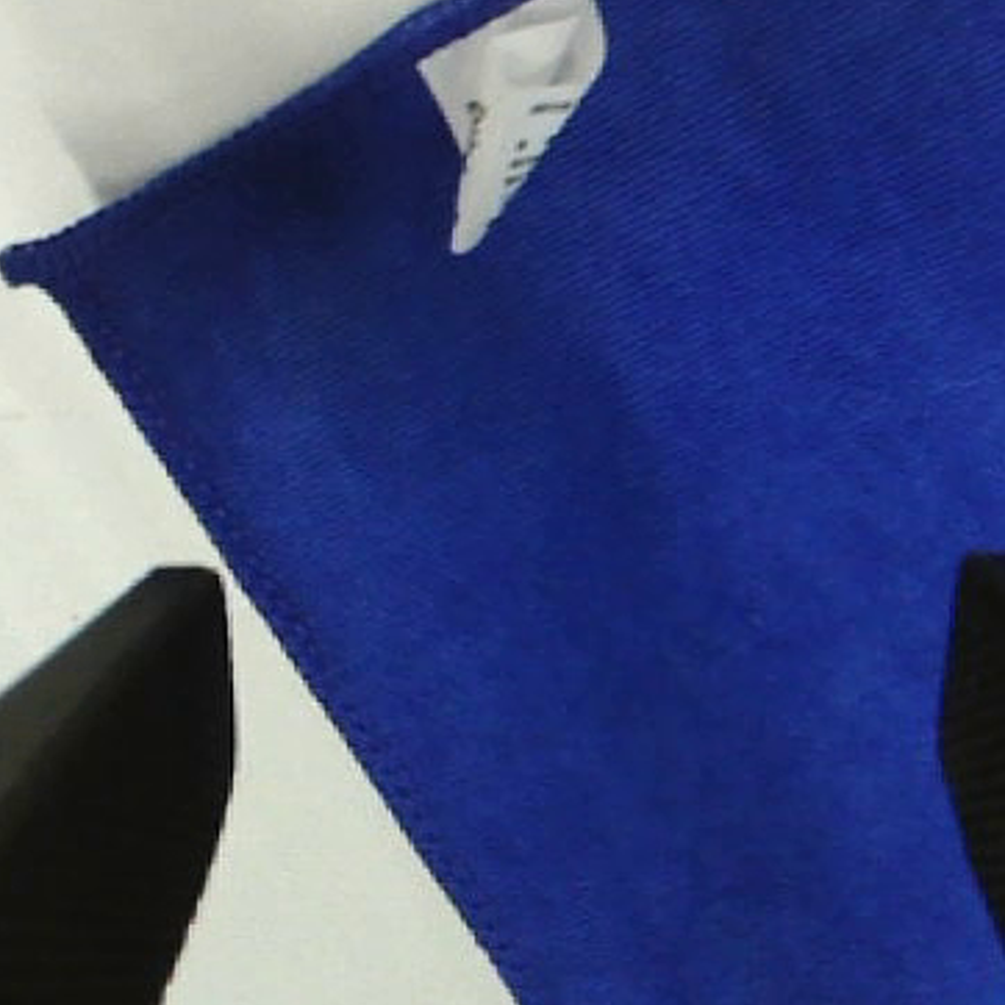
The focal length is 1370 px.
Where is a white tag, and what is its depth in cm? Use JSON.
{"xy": [512, 81], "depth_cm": 18.5}
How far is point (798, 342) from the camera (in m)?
0.193
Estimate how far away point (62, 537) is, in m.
0.202
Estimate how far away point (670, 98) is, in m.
0.187
